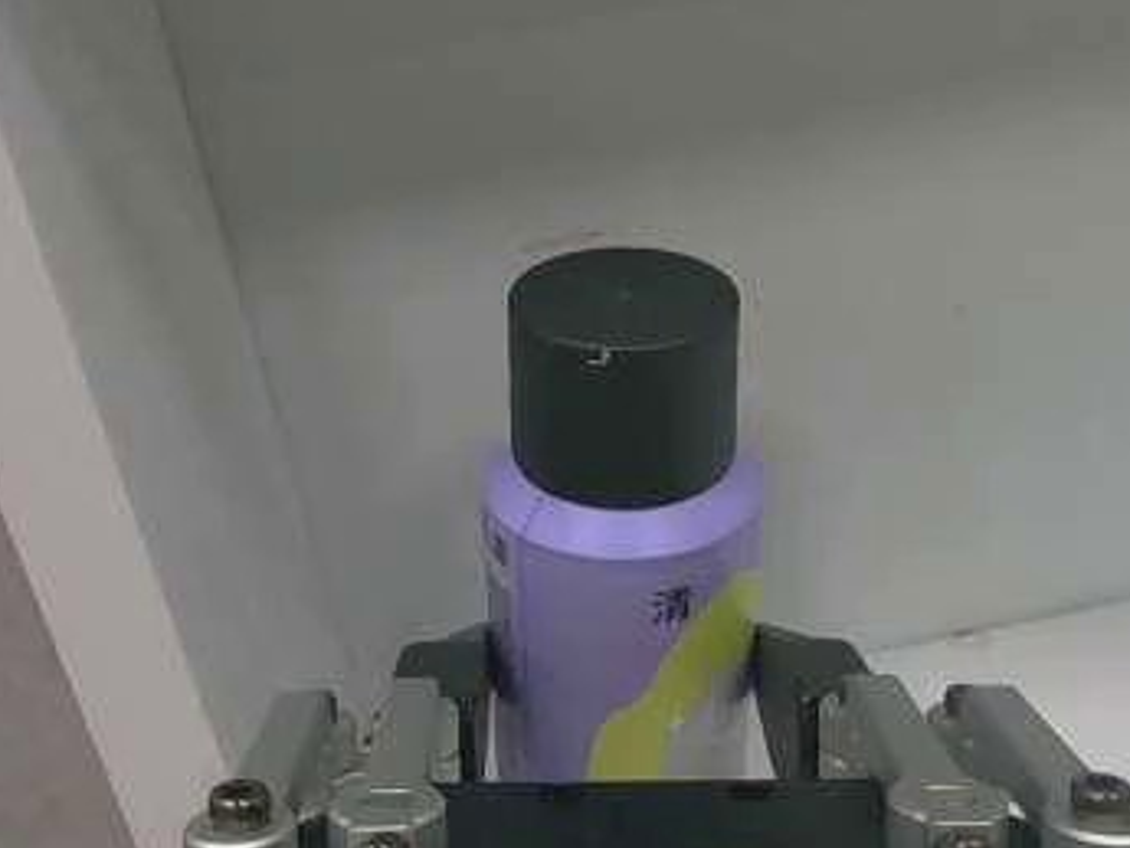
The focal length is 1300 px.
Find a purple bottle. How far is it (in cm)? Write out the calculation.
Position in the image: (623, 502)
Opposite edges: (486, 515), (758, 515)
Span in the image = 758 - 486 = 272 px
Actual span ≈ 4.1 cm
Depth = focal length × actual span / span in the image = 1300 × 4.1 / 272 = 19.6 cm
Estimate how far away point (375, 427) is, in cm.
27.1
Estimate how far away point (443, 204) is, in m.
0.257
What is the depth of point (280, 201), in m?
0.254
